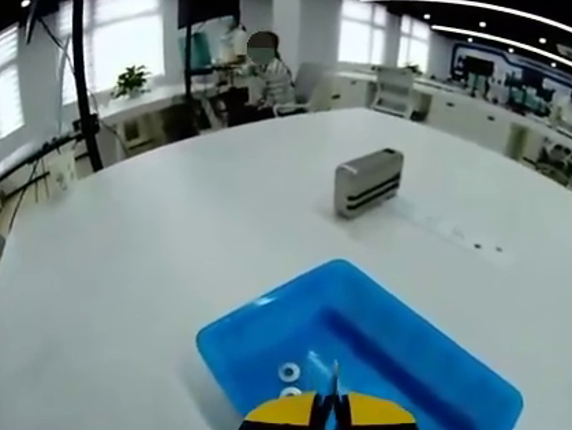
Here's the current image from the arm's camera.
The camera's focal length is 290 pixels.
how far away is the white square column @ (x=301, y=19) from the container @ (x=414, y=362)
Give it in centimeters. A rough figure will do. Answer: That's roughly 432 centimeters.
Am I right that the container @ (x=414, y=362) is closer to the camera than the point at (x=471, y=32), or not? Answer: Yes
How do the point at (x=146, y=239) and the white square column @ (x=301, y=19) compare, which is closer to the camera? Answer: That's the point at (x=146, y=239).
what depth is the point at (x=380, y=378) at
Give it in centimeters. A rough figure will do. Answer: I'd estimate 17 centimeters.
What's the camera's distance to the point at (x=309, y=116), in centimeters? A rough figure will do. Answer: Depth: 86 centimeters.
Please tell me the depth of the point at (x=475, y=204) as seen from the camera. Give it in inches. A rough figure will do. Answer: It's 15 inches away.
